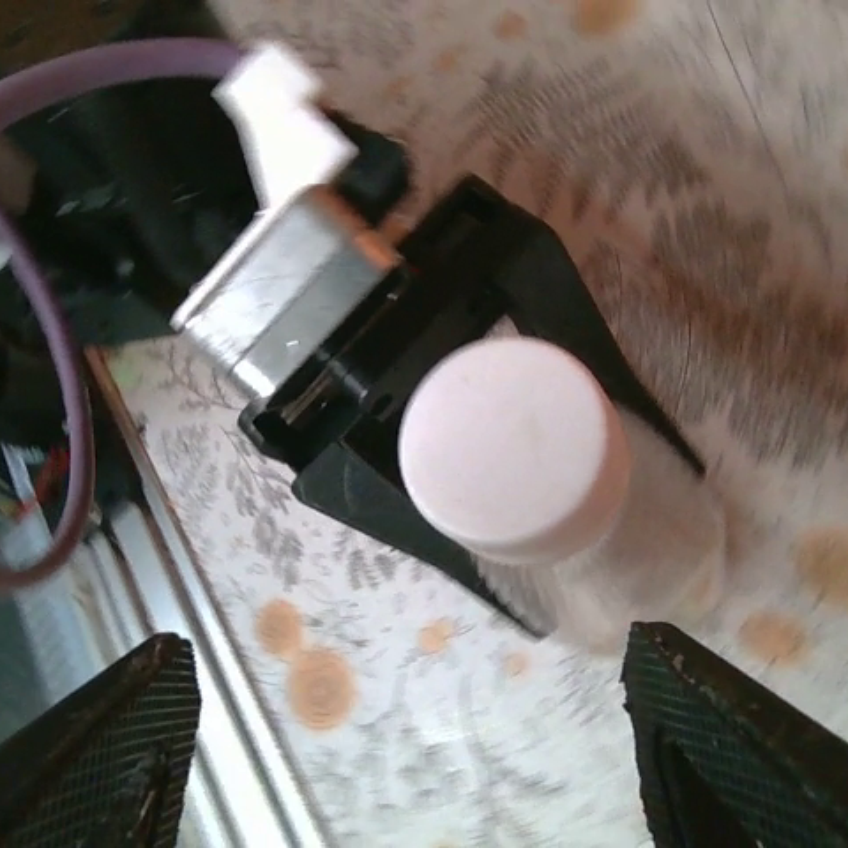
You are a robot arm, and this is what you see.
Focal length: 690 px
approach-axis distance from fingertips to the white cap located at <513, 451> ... 0.033 metres
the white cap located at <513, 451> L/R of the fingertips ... Right
